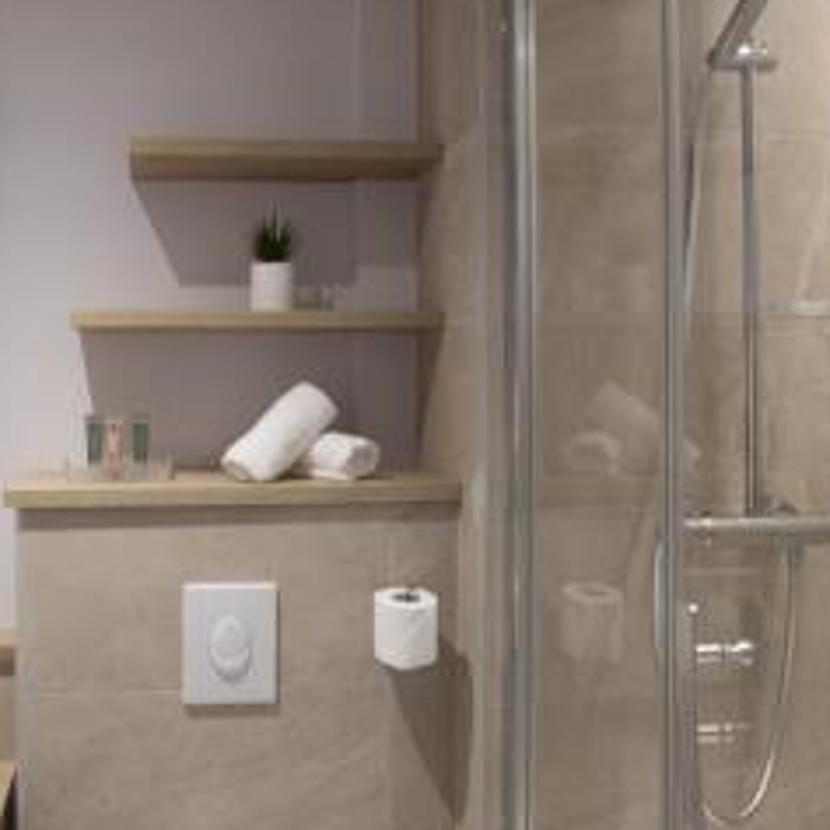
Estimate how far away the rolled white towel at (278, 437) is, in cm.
200.2
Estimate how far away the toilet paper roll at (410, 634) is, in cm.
184.1
